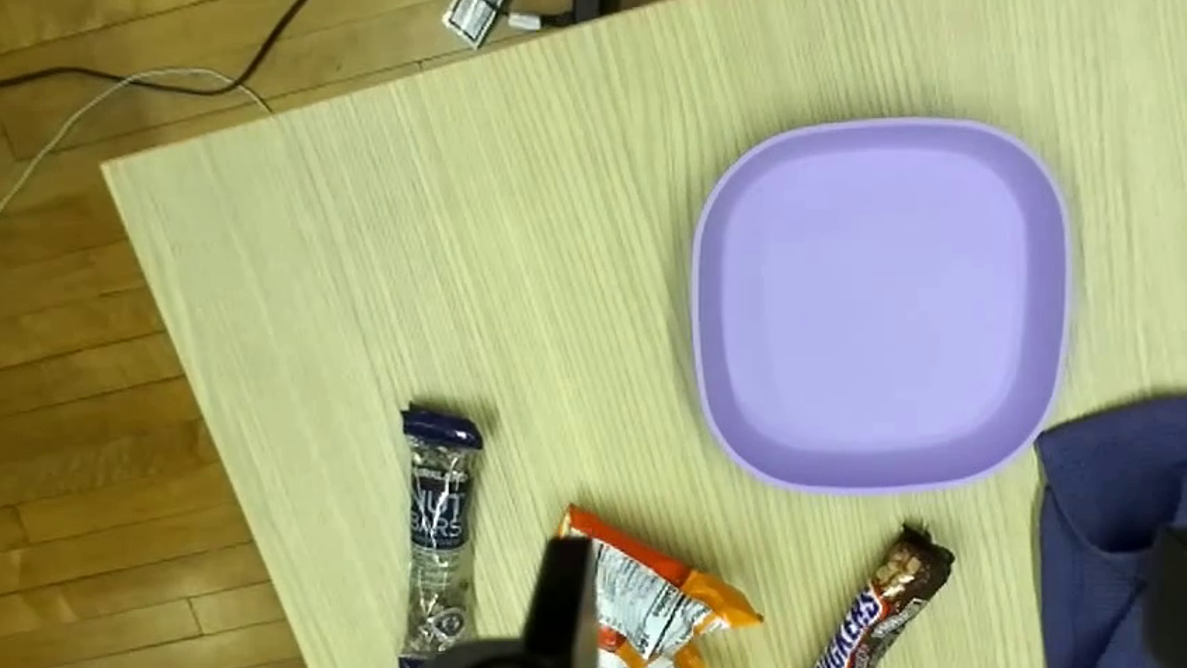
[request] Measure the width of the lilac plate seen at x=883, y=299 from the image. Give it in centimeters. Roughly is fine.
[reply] 19 centimeters
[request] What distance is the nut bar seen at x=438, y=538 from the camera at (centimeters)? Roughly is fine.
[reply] 56 centimeters
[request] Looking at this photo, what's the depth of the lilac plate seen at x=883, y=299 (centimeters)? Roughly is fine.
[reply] 53 centimeters
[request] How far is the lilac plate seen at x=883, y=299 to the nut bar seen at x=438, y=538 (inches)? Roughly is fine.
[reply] 11 inches
